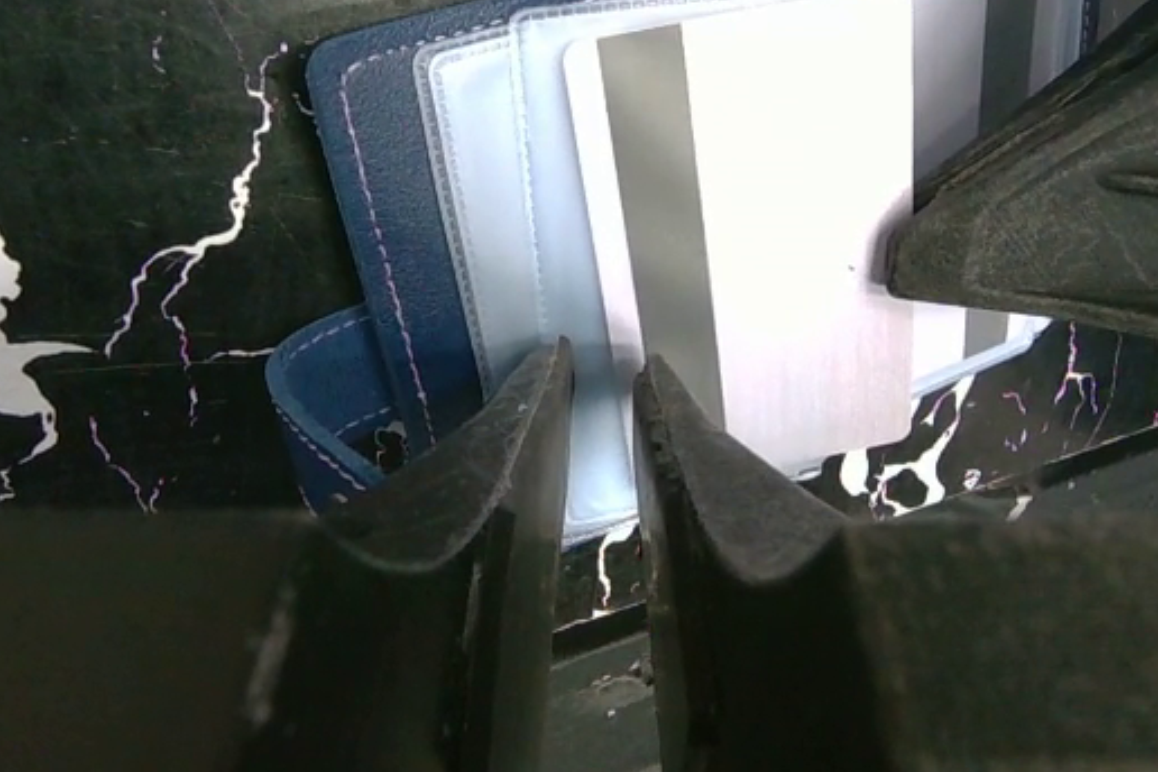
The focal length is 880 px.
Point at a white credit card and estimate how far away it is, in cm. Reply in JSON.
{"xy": [746, 138], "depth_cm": 13.8}
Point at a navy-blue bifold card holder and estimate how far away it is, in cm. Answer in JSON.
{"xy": [660, 155], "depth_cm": 13.6}
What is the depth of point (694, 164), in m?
0.14
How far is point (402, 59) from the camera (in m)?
0.12
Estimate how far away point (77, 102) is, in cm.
10.8
